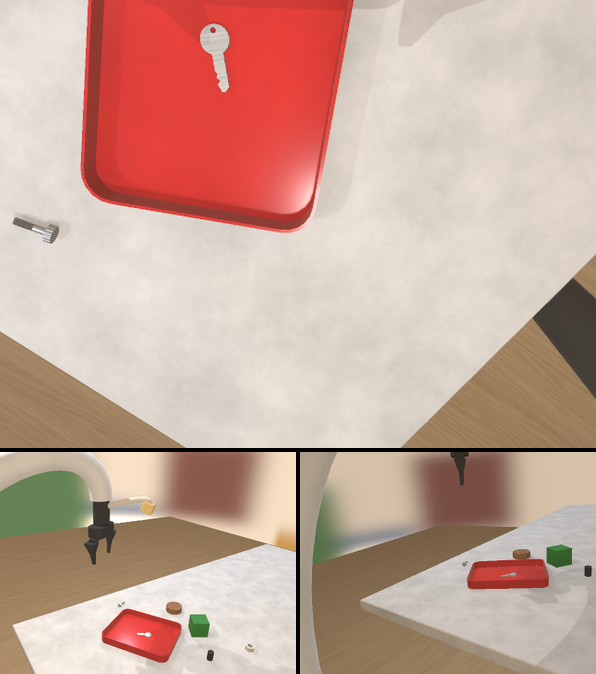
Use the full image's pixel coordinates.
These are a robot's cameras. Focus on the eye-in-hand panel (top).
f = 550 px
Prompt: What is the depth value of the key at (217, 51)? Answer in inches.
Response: 15.2

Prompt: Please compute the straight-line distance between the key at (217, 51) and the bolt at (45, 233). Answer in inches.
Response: 7.5

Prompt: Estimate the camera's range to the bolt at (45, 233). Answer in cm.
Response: 42.5

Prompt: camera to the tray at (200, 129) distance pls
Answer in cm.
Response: 40.6

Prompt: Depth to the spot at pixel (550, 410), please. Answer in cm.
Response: 150.5

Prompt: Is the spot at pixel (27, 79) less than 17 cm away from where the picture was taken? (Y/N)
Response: N

